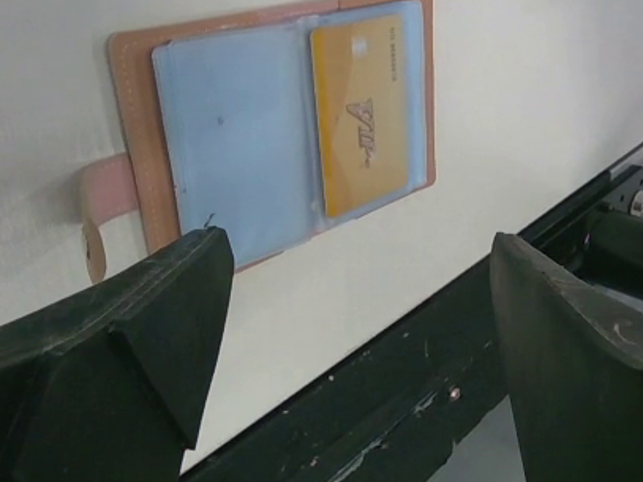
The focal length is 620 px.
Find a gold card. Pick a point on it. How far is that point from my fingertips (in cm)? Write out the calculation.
Where the fingertips would meet: pixel (357, 239), depth: about 15.0 cm
Gold card: pixel (360, 87), depth: about 27.7 cm
Ahead = object depth - fingertip depth = 27.7 - 15.0 = 12.7 cm
Right of the fingertips: about -0.2 cm
Down from the fingertips: about -5.4 cm
Distance = sqrt(ahead^2 + right^2 + down^2) = sqrt(12.7^2 + (-0.2)^2 + (-5.4)^2) = 13.8 cm
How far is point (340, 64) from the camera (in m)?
0.27
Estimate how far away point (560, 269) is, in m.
0.11
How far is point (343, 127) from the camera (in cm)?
27.5
